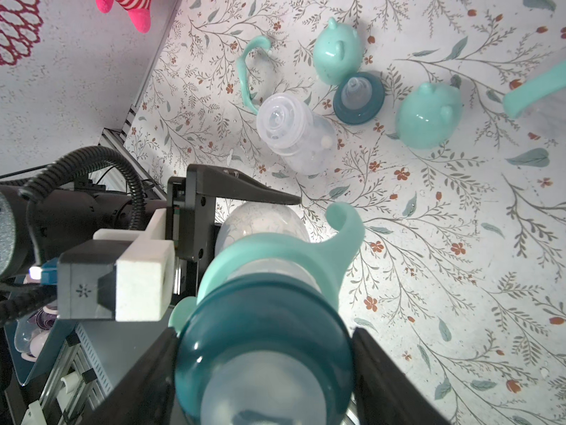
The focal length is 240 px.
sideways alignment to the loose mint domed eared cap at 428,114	right by 17.8 cm
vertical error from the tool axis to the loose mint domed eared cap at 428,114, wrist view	up by 5.7 cm
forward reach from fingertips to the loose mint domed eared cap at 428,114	21.7 cm
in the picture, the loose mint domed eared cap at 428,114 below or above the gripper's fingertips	above
